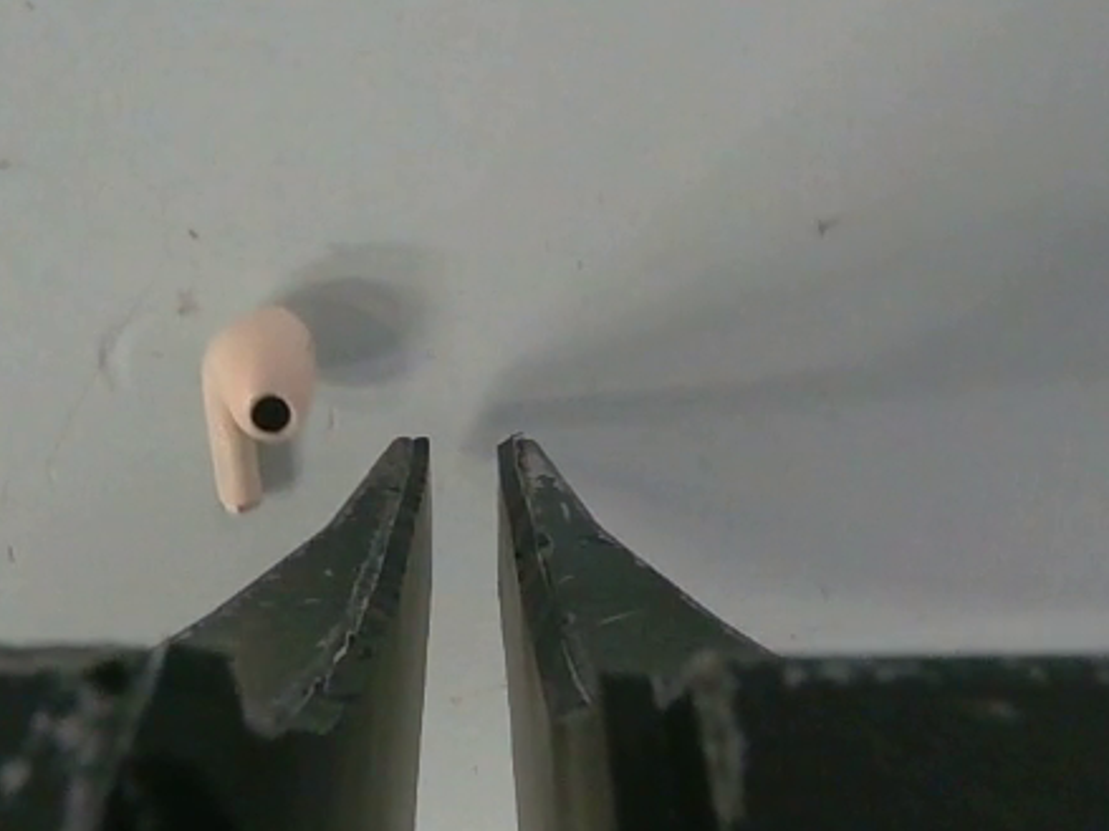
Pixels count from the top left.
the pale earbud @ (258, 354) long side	2.8 centimetres
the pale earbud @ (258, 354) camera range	14.6 centimetres
